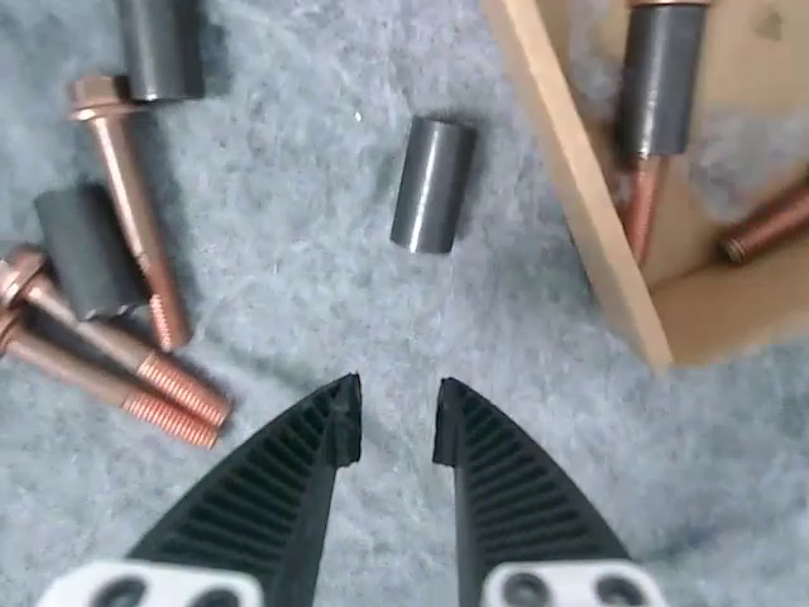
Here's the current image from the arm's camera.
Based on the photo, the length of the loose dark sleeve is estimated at 1.4 in.
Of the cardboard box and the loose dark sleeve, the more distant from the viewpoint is the loose dark sleeve.
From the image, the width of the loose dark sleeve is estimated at 0.7 in.
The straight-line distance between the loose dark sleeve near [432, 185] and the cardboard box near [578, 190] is 1.6 in.
